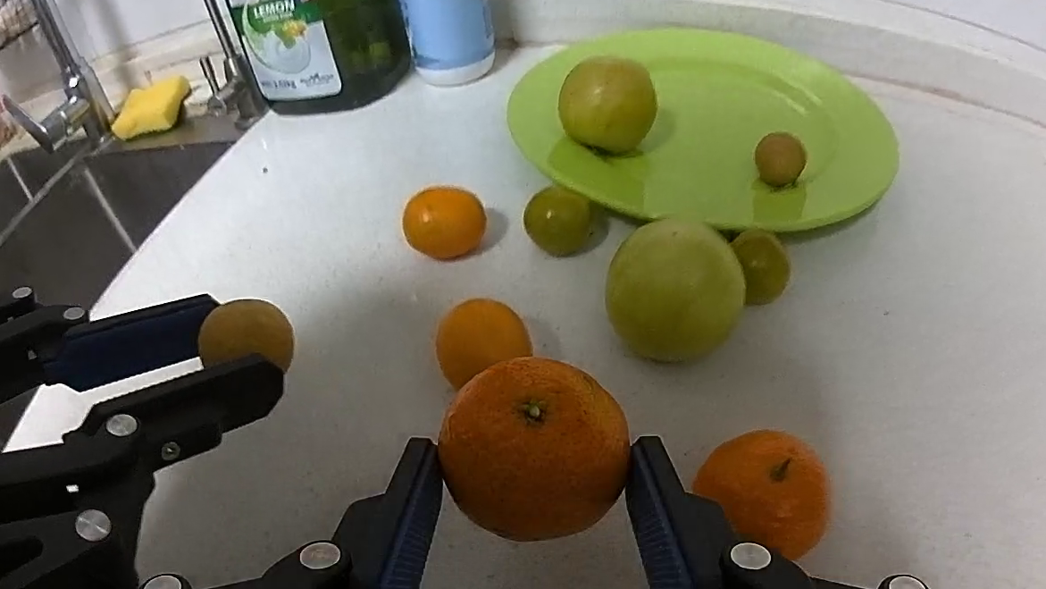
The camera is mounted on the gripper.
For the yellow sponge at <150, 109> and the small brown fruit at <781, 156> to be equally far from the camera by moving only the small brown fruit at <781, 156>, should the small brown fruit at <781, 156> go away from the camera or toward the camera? away from the camera
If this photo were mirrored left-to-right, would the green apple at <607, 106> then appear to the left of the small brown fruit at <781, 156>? no
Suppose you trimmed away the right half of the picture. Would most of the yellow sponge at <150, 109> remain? yes
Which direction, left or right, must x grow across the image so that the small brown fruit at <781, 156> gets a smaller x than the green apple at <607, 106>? left
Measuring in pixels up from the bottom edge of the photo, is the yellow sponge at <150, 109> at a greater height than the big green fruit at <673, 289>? yes
